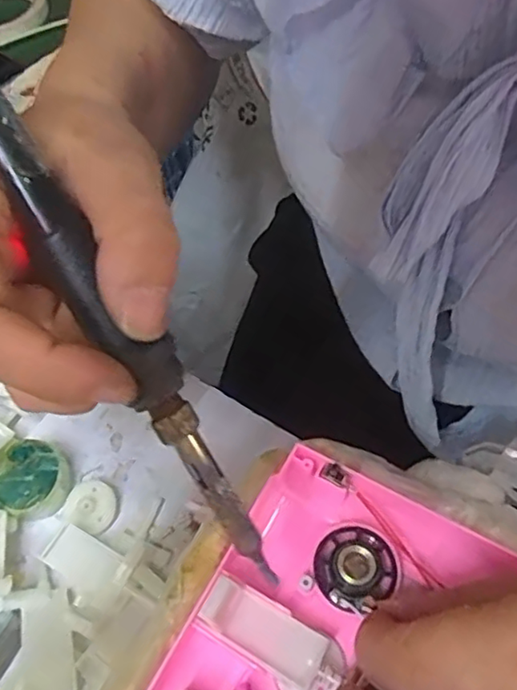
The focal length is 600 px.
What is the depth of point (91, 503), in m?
0.263
